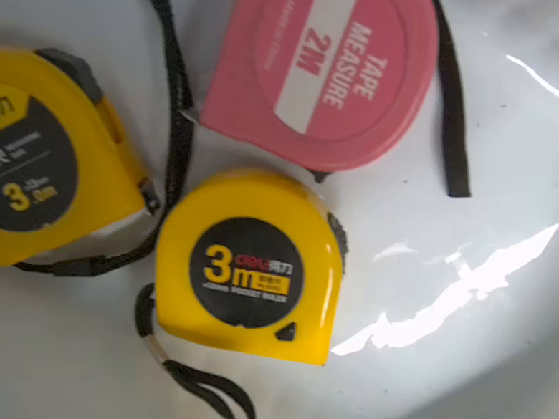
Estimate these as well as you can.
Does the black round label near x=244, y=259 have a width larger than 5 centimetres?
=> No
